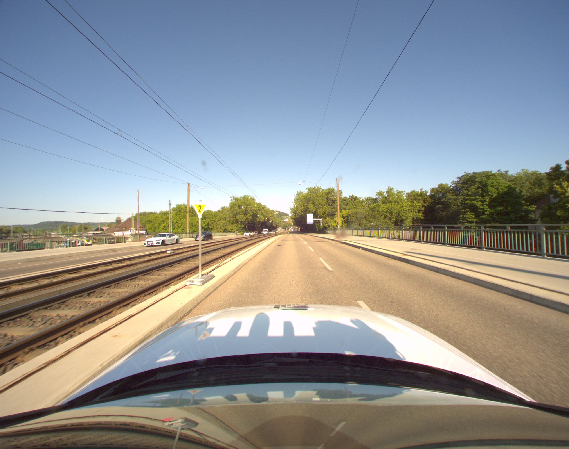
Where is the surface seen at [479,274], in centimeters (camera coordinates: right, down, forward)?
(492, 131, 550)

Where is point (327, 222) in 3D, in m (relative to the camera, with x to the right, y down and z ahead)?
(10.21, -0.17, 55.65)

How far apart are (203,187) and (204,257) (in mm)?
22351

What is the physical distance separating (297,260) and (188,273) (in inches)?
176

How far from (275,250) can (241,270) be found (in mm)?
6010

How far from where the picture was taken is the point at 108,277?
6.26 meters

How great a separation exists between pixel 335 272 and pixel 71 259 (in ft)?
54.5

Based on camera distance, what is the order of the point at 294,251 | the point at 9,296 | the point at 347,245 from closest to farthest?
the point at 9,296
the point at 294,251
the point at 347,245

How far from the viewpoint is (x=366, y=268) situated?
24.3 ft

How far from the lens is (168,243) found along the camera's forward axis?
949 inches

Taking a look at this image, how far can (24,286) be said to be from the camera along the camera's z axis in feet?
19.3

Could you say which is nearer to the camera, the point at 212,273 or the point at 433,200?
the point at 212,273

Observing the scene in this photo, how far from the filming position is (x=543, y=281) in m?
4.72

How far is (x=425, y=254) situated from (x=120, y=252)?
21.0m

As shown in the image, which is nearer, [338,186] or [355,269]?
[355,269]

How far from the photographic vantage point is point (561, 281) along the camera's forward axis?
4658 mm

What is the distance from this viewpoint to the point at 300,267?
7.76 meters

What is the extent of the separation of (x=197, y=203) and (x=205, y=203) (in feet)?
0.68

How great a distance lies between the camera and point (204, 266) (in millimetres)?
7897

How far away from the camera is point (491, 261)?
7.17m

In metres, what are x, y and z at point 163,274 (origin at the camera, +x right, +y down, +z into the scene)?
(-4.07, 1.65, 6.94)

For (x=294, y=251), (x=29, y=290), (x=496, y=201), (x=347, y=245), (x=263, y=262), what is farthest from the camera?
(x=496, y=201)

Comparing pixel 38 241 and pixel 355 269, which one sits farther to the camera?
pixel 38 241
